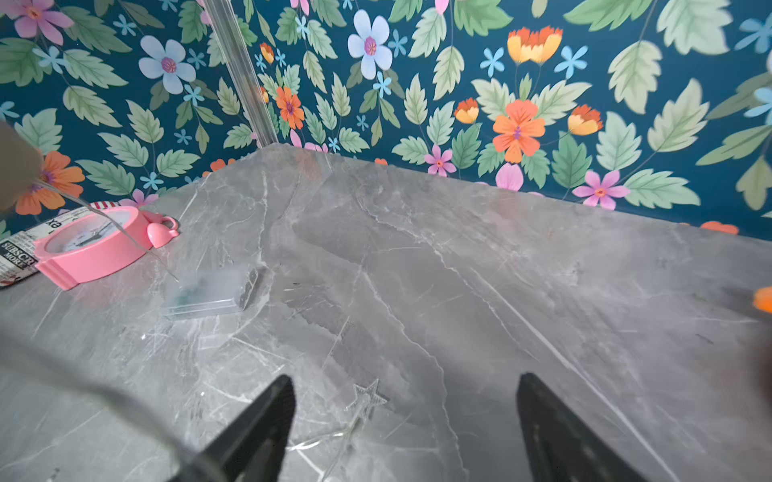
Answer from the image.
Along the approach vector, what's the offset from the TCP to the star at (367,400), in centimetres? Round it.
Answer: 7
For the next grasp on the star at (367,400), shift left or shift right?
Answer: left
